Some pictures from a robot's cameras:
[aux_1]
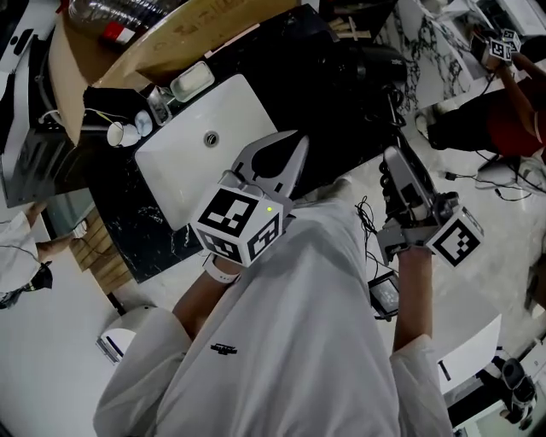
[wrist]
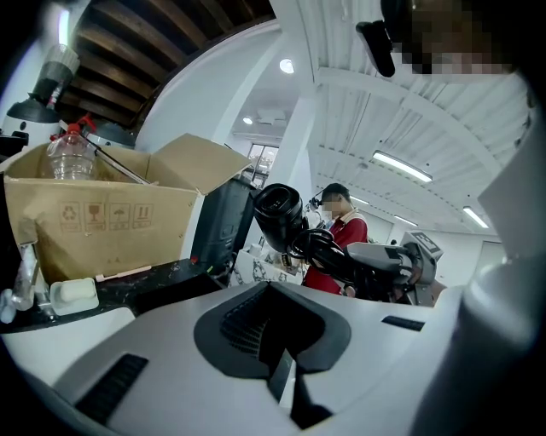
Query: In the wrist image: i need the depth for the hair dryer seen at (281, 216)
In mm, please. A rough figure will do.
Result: approximately 170 millimetres
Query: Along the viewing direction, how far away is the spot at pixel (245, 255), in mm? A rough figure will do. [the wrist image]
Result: approximately 865 millimetres
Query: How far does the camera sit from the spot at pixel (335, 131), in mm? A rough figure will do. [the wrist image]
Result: approximately 1982 millimetres
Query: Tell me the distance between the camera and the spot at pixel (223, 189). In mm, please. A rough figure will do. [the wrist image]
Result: approximately 908 millimetres
